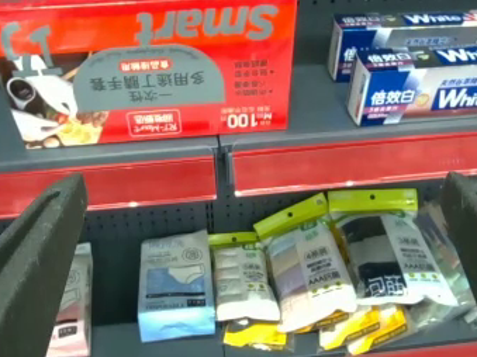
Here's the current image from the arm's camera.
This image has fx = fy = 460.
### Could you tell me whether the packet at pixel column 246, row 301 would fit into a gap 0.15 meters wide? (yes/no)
yes

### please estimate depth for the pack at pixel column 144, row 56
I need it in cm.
about 36.6 centimeters

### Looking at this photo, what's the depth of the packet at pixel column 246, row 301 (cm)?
about 77.0 centimeters

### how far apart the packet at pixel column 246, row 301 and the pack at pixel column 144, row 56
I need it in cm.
about 50.2 centimeters

